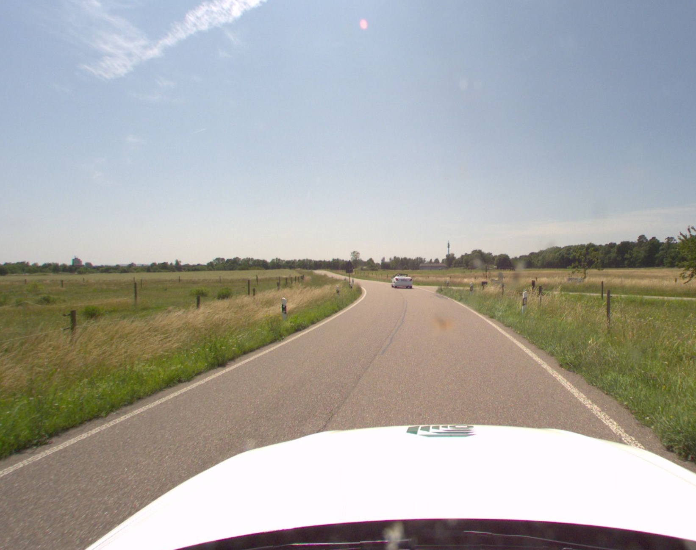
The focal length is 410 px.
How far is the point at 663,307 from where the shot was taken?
17810 millimetres

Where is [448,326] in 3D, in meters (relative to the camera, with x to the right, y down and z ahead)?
(3.07, 1.56, 12.09)

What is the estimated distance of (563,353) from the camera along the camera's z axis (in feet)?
21.1

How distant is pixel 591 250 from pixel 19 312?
4084 centimetres

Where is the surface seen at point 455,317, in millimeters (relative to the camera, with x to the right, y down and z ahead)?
(4048, 1565, 14814)

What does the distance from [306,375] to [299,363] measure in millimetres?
1277

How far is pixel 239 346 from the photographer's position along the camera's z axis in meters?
9.44

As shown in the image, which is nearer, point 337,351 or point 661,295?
point 337,351

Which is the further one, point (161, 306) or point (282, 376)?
point (161, 306)

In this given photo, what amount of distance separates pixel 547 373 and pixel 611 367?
38.8 inches

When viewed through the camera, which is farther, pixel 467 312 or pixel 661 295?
pixel 661 295

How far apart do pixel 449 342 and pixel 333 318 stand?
8.26 metres

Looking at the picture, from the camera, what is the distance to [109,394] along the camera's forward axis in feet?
20.4

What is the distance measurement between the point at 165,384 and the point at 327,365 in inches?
97.5

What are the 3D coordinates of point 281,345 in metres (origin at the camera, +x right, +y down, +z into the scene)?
(-1.55, 1.74, 10.90)

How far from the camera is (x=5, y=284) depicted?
8087cm

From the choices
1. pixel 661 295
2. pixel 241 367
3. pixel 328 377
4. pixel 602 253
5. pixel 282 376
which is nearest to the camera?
pixel 328 377

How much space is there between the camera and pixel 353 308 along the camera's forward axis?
2180 centimetres

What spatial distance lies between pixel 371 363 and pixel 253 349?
332 cm

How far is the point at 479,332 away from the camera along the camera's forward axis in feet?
34.8

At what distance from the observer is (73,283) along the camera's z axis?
273 ft

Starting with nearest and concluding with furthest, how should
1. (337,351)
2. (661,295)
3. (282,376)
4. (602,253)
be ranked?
(282,376) < (337,351) < (661,295) < (602,253)

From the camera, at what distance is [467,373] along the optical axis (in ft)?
20.4
